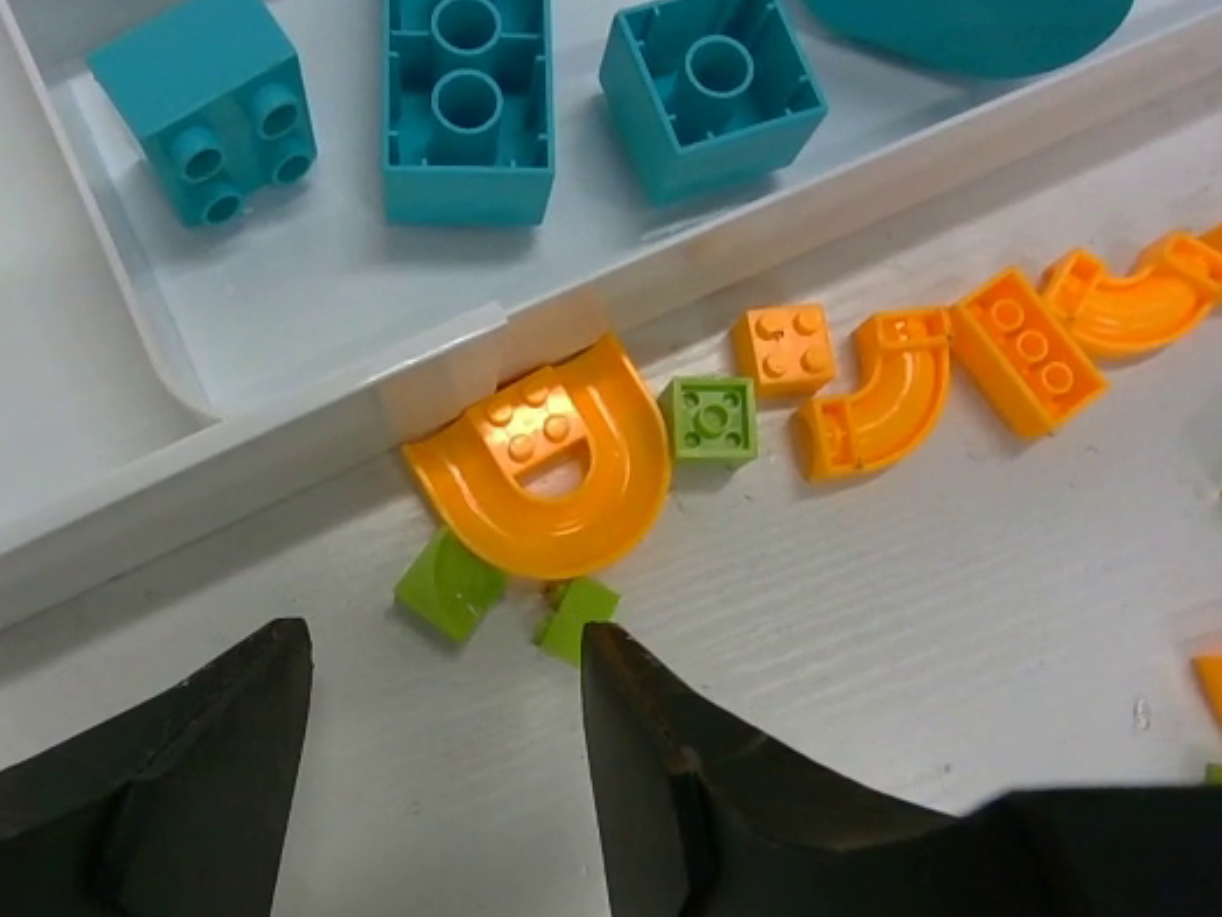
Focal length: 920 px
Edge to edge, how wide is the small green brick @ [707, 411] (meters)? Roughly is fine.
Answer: around 0.02 meters
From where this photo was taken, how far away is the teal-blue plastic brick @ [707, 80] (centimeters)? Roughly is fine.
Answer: around 18 centimeters
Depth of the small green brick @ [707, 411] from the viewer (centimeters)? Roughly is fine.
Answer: around 18 centimeters
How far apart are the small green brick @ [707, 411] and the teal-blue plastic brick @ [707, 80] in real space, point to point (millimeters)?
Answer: around 66 millimeters
